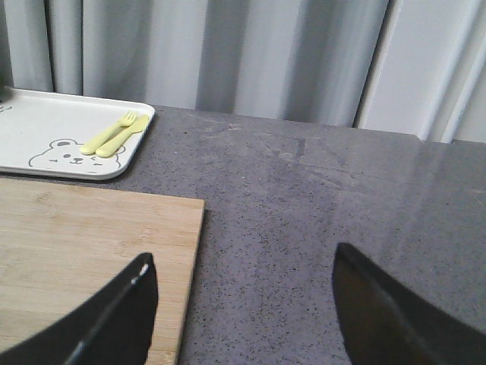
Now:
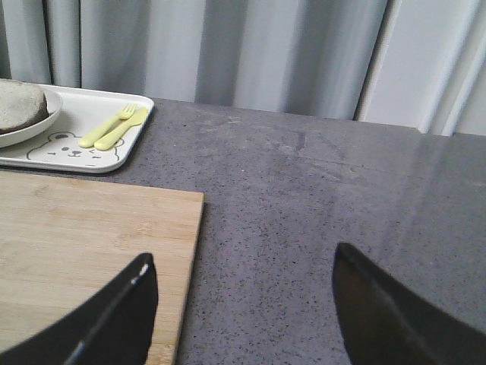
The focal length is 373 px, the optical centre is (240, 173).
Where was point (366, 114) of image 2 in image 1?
[366, 121]
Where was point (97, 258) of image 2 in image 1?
[98, 265]
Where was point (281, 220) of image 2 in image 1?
[281, 227]
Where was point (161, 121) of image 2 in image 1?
[162, 128]
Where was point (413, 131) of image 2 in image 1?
[412, 138]
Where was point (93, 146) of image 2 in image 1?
[94, 153]
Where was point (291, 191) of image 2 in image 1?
[291, 198]
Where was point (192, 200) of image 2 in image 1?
[193, 207]
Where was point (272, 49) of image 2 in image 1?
[272, 56]
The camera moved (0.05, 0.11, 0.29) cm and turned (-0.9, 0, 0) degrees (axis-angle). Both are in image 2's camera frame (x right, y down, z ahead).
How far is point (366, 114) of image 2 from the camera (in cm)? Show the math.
Same point in image 1: (366, 121)
Lens distortion: small
With the camera's turn undone = (366, 121) rotated by (0.9, 0, 0) degrees = (366, 115)
Disparity in y = 115 - 114 = 1 px, too small to triangulate
Depth ≈ 74.3 cm
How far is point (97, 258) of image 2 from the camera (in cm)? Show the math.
Same point in image 1: (98, 265)
Lens distortion: small
With the camera's turn undone = (98, 265) rotated by (0.9, 0, 0) degrees = (99, 259)
Disparity in x = 99 - 97 = 2 px, too small to triangulate
Depth ≈ 33.1 cm
